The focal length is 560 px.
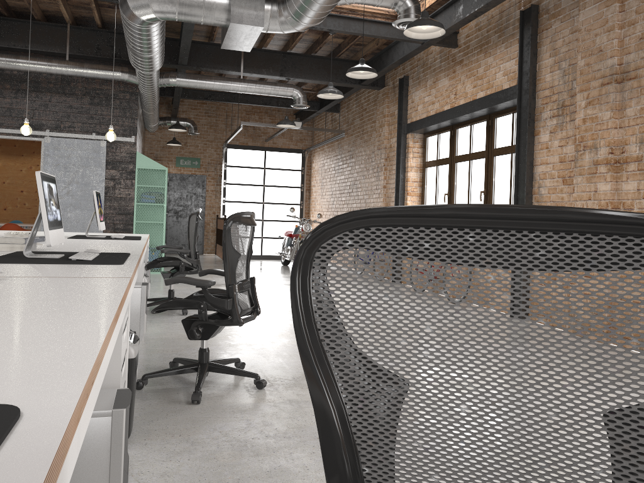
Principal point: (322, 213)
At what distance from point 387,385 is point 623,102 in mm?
5187

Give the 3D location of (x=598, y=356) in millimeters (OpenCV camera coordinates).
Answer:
(340, 176, 684)

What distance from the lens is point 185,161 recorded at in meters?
14.6

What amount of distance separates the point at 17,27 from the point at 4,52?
1.59 ft

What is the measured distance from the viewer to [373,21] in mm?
7639

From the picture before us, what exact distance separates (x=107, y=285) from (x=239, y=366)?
1.84 m

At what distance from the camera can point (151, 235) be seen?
996 cm

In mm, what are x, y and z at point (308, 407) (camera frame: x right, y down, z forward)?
(-76, 1085, 3117)

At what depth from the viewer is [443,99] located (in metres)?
8.33

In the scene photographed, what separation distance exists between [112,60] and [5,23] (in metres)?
1.65

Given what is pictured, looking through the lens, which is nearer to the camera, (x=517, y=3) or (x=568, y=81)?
(x=568, y=81)

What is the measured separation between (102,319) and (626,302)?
1249 mm

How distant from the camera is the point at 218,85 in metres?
9.31

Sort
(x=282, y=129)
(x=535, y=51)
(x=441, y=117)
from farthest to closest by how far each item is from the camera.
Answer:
(x=282, y=129)
(x=441, y=117)
(x=535, y=51)

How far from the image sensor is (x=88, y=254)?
3394 millimetres

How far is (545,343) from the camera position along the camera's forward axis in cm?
504

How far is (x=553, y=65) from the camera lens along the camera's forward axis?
6014 millimetres

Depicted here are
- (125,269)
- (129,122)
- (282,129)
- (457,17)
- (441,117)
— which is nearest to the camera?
(125,269)

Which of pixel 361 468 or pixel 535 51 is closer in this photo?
pixel 361 468

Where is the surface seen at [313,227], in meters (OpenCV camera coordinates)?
(-0.23, 0.38, 15.04)

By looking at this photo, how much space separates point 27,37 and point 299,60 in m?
4.46

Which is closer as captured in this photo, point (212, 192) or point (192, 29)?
point (192, 29)

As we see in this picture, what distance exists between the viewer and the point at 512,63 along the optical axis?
672cm
